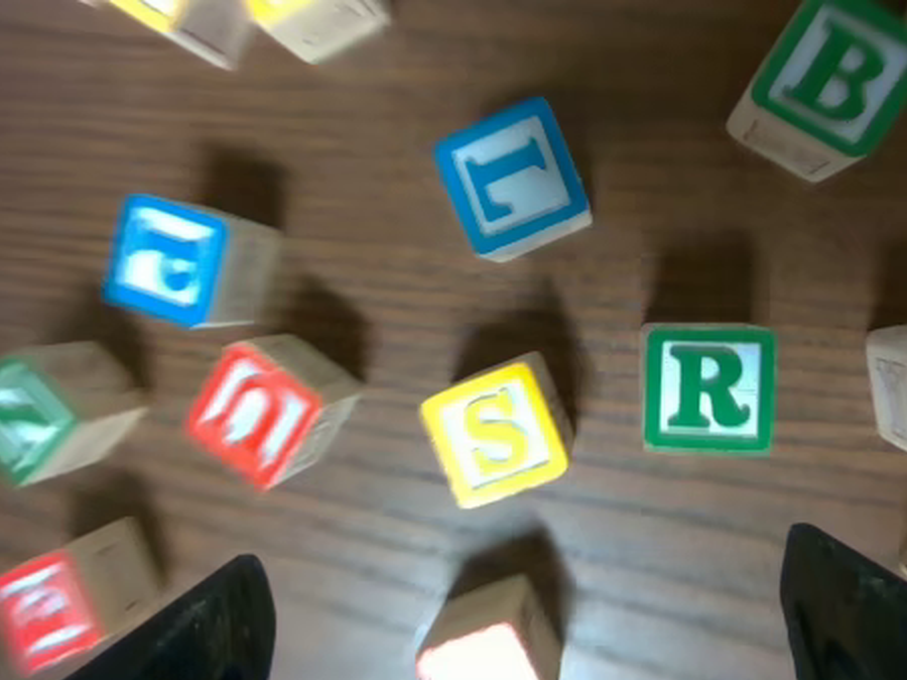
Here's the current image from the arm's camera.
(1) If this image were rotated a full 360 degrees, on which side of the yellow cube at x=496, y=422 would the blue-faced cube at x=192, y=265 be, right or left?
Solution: left
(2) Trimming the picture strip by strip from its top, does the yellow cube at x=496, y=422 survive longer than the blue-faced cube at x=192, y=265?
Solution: yes
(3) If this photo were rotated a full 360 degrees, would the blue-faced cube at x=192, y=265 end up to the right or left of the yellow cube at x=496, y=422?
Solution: left
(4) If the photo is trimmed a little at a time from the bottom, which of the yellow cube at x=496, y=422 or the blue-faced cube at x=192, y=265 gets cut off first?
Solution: the yellow cube
